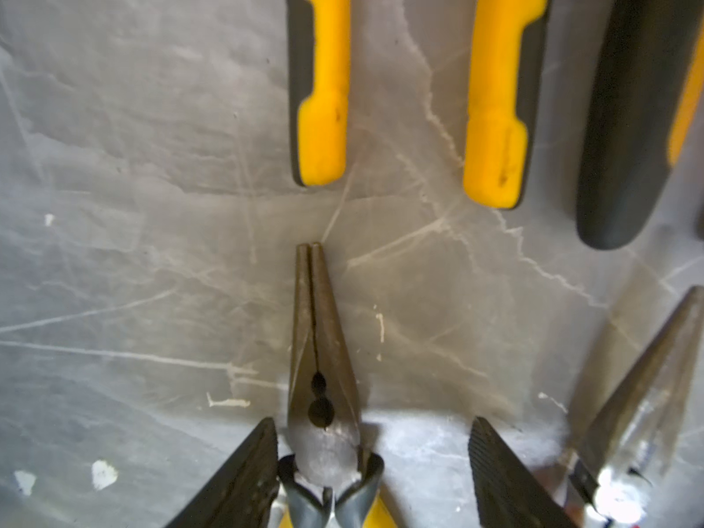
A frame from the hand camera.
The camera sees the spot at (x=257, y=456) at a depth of 3.2 in.
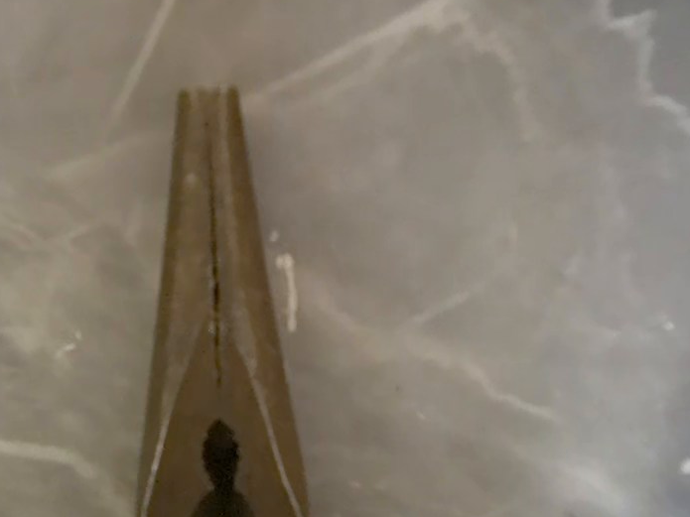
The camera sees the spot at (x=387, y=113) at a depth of 3.1 in.
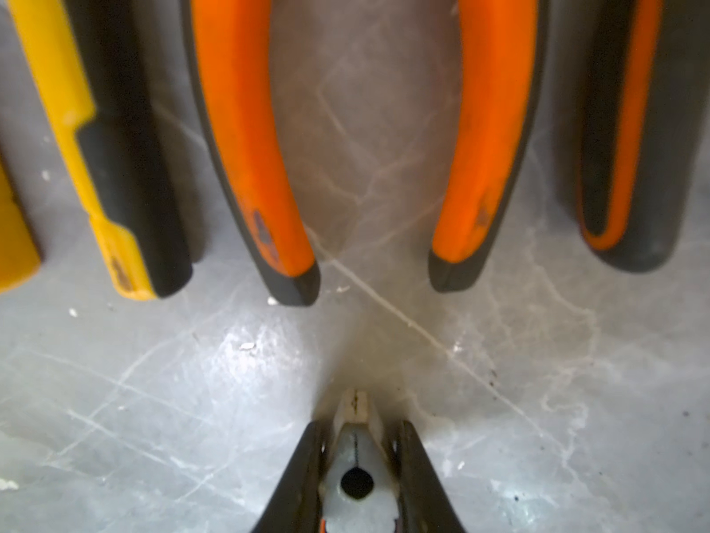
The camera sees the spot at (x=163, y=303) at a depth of 3.1 in.
